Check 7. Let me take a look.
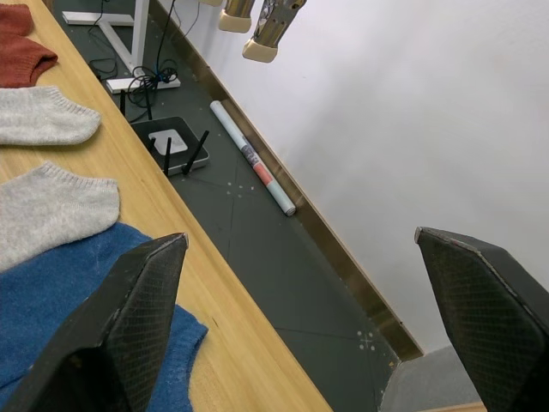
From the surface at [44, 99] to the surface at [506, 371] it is 45.8 cm.
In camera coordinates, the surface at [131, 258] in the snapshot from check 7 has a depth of 7.9 cm.
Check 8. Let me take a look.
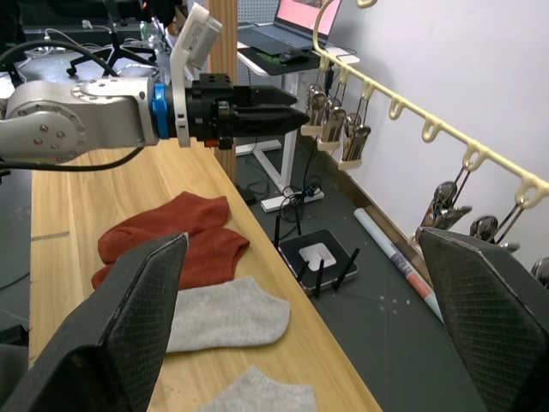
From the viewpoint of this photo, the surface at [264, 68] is 102.7 cm away.
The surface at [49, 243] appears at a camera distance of 44.0 cm.
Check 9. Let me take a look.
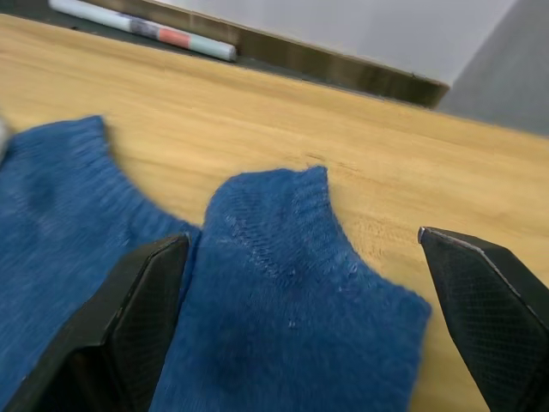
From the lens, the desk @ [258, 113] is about 20.3 cm away.
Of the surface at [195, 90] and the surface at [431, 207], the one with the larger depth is the surface at [195, 90].
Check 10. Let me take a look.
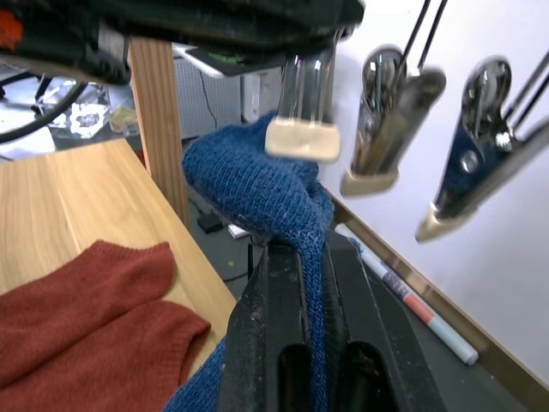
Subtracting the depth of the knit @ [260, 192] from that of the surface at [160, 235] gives 26.2 cm.
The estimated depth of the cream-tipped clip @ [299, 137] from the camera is 9.8 cm.
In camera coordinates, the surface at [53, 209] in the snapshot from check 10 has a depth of 36.4 cm.
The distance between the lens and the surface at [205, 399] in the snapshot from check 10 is 7.9 cm.
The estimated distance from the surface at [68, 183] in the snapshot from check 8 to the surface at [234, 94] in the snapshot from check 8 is 38.6 cm.
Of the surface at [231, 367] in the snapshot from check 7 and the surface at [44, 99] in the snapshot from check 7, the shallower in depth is the surface at [231, 367] in the snapshot from check 7.
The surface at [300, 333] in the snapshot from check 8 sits 38.8 cm from the camera.
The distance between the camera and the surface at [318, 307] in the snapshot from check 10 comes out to 7.0 cm.
